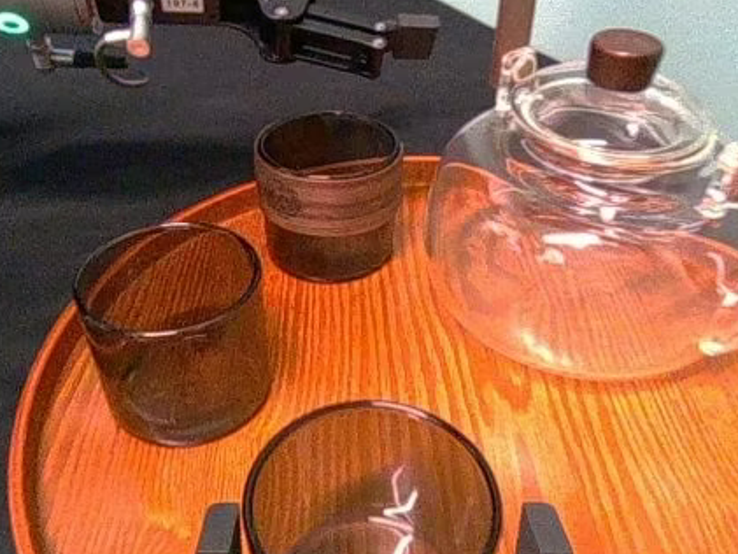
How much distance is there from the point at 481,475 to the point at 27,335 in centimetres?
23.3

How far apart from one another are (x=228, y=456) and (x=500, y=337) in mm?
119

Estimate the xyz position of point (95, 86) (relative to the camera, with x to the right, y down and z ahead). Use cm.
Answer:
(-21.6, -15.0, 54.7)

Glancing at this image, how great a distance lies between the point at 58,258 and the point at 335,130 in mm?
161

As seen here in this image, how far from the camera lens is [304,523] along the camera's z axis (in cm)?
19.5

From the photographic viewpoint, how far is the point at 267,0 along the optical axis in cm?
30.6

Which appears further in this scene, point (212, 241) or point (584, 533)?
point (212, 241)

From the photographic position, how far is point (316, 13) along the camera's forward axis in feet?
1.016

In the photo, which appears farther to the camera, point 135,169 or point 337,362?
point 135,169

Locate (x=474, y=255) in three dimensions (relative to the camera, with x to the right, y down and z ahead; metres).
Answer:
(0.043, -0.009, 0.284)

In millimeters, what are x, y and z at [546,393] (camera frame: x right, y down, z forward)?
(73, 48, 283)

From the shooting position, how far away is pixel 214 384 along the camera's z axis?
0.804 feet

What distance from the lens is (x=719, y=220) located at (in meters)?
0.248

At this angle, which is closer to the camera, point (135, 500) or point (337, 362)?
point (135, 500)

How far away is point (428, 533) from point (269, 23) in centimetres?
22.2

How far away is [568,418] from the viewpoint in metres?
0.272

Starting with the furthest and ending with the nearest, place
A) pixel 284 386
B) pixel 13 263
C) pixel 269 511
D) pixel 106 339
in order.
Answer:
pixel 13 263, pixel 284 386, pixel 106 339, pixel 269 511

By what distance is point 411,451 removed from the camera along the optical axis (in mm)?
193

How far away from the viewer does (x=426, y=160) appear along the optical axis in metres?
0.414

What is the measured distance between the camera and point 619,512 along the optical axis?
0.237 meters

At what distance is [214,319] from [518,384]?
0.430 ft

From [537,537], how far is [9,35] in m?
0.301

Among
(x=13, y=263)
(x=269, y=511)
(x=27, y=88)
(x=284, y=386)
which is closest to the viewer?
(x=269, y=511)
